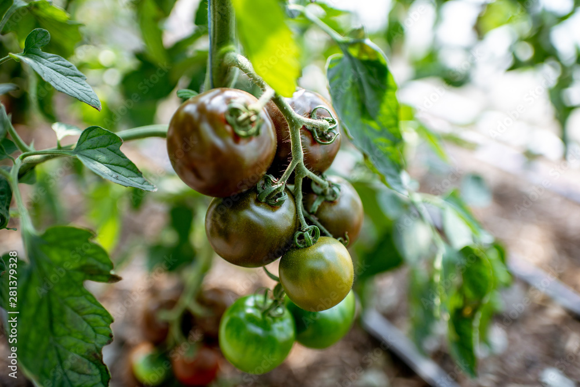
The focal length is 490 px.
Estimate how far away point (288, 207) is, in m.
0.236
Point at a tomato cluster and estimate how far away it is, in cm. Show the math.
Location: (271, 218)
Edge pixels: (236, 90), (308, 346)
Span in the image = √((308 − 236)² + (346 − 90)²) = 266 px
Physical span ≈ 12.7 cm
Distance = focal length × physical span / span in the image = 490 × 12.7 / 266 = 23.4 cm
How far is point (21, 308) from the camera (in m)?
0.266
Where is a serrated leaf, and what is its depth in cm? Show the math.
Location: (368, 105)
Edge pixels: (347, 44), (397, 190)
Span in the image = √((397 − 347)² + (190 − 44)²) = 154 px
Physical span ≈ 9.0 cm
Distance = focal length × physical span / span in the image = 490 × 9.0 / 154 = 28.6 cm
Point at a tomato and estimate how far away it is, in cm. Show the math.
Location: (218, 145)
Edge pixels: (177, 109), (258, 180)
Span in the image = √((258 − 177)² + (180 − 109)²) = 108 px
Physical span ≈ 4.6 cm
Distance = focal length × physical span / span in the image = 490 × 4.6 / 108 = 20.9 cm
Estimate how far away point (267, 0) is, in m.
0.186
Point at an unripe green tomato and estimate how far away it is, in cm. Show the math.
Location: (255, 335)
Edge pixels: (226, 310), (283, 360)
Span in the image = √((283 − 226)² + (360 − 310)²) = 76 px
Physical span ≈ 4.5 cm
Distance = focal length × physical span / span in the image = 490 × 4.5 / 76 = 29.0 cm
